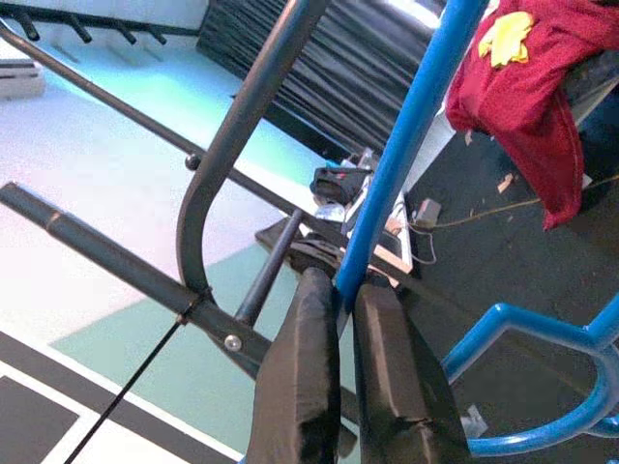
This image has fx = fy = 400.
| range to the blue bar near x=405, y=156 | 8.5 centimeters. |
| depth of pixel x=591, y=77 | 104.1 centimeters. |
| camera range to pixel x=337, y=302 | 9.1 centimeters. |
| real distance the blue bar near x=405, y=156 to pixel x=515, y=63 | 120.8 centimeters. |
